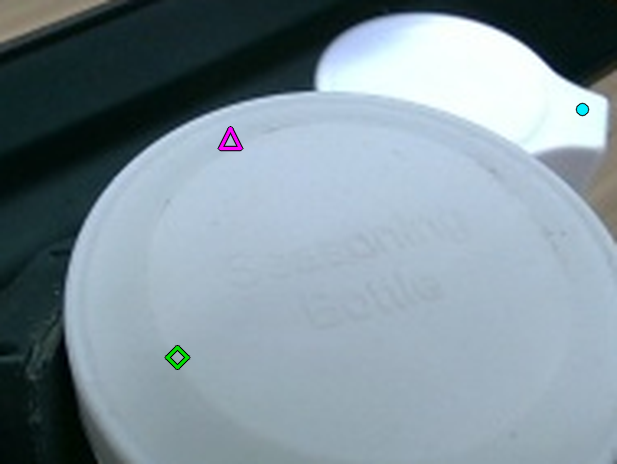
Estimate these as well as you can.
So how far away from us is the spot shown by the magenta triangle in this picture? About 9.0 centimetres
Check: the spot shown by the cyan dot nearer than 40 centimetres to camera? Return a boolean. True
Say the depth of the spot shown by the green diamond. About 6.9 centimetres
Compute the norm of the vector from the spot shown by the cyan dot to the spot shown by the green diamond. About 13.3 centimetres
